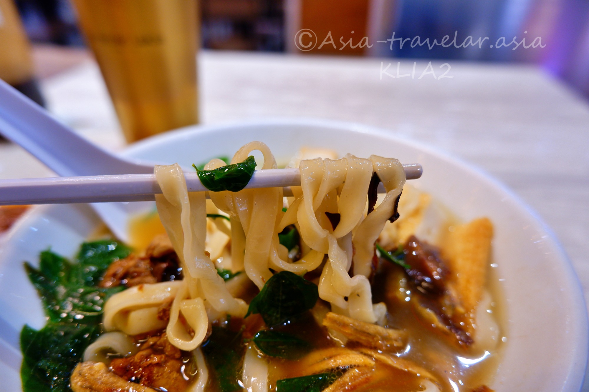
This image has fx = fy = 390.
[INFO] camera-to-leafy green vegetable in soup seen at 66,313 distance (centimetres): 12.0
